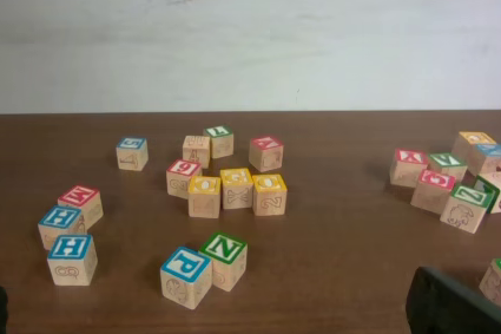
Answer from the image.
Q: Would pulling the red-faced cube @ 434,187 toward the green-faced cube @ 224,248 mean dragging it to the left in the image?
A: yes
Q: Once the picture is rotated 180 degrees, which would have the smaller top-origin y pixel value, the red-faced cube @ 434,187 or the green-faced cube @ 224,248?
A: the green-faced cube
Q: If this photo were flipped horizontally, left to right, would the blue-faced cube @ 188,267 be on the right or left side of the red-faced cube @ 434,187?
A: right
Q: Which of the blue-faced cube @ 188,267 or the red-faced cube @ 434,187 survives longer if the picture is cropped upward from its bottom?
A: the red-faced cube
